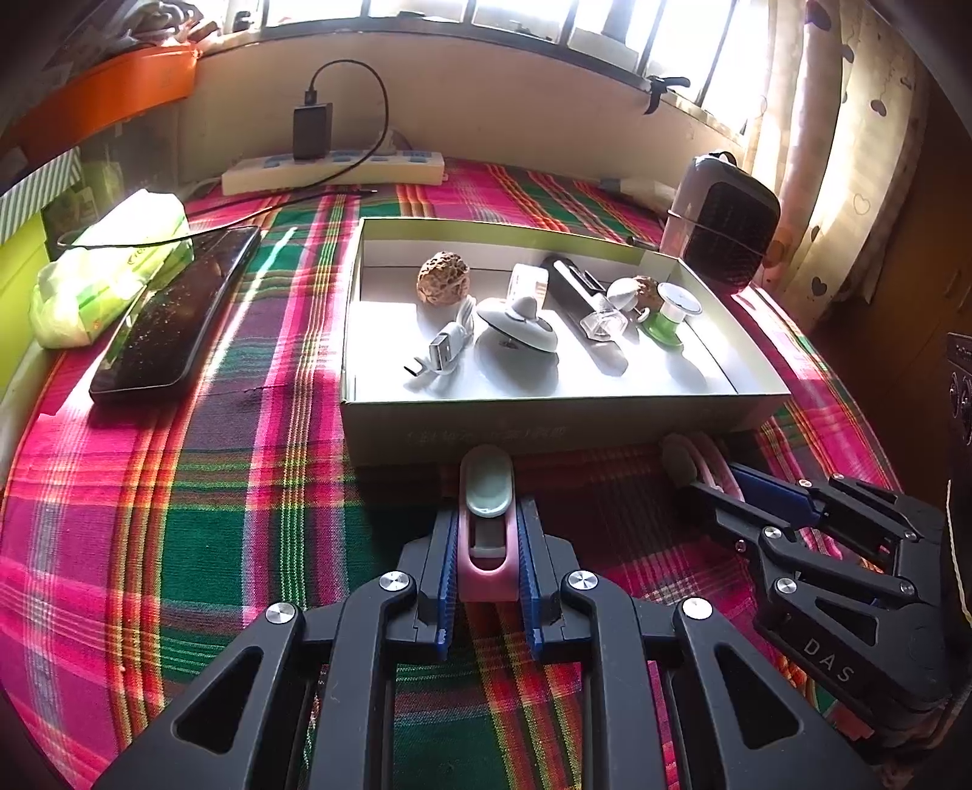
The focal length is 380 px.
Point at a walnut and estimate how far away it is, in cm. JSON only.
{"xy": [443, 275], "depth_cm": 18.3}
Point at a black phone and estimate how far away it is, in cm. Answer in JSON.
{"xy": [167, 358], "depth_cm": 13.3}
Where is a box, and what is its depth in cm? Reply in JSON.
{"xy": [639, 398], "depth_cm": 13.4}
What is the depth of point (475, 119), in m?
0.406
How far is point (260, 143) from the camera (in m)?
0.338
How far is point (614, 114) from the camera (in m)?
0.416
